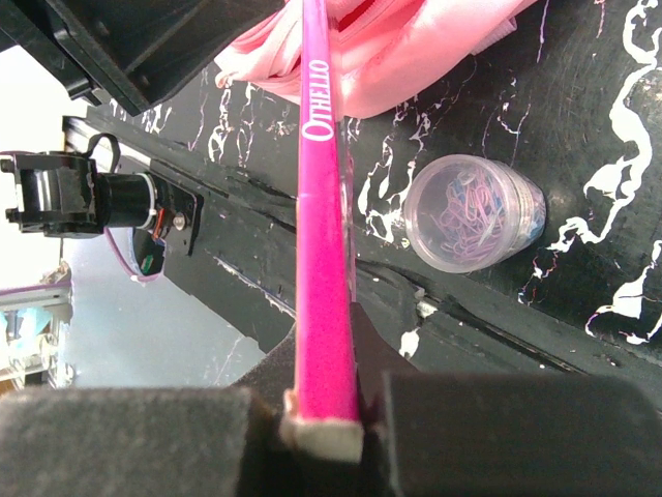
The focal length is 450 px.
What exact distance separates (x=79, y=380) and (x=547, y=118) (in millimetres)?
828

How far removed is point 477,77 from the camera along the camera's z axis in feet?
0.88

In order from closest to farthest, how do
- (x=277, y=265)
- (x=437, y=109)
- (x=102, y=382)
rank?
(x=437, y=109), (x=277, y=265), (x=102, y=382)

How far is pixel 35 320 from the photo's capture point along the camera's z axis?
778mm

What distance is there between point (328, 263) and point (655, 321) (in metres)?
0.21

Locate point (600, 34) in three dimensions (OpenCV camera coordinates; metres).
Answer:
(0.136, -0.108, 0.222)

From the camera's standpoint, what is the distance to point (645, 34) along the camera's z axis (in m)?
0.21

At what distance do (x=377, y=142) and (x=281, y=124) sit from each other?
104 millimetres

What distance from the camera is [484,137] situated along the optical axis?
0.27 meters

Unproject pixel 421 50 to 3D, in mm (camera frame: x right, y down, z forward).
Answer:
(48, -106, 239)

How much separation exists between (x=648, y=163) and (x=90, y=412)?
0.25m

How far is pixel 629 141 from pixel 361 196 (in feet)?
0.56

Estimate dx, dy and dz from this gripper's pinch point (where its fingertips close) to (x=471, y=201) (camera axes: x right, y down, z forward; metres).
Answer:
(0.073, -0.042, 0.070)

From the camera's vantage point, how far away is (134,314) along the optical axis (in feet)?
1.99

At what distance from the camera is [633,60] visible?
8.39 inches

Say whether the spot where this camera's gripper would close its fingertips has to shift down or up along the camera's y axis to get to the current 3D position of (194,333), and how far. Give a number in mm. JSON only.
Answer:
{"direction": "down", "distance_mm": 76}

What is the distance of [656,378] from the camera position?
0.709 feet

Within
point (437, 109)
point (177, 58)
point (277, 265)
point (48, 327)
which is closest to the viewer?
point (177, 58)

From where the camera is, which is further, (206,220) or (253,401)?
(206,220)

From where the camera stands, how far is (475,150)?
271 millimetres

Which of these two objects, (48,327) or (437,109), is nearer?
(437,109)

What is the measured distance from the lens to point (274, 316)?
1.332ft

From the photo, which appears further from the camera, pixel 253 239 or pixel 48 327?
pixel 48 327

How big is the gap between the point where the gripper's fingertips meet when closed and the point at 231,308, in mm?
320

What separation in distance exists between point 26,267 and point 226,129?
54.7 cm

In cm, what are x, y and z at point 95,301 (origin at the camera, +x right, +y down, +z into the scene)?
(-36.7, 8.3, 70.4)

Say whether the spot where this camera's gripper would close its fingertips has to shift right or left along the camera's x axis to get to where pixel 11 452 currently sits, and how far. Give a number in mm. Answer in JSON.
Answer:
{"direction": "left", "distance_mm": 18}
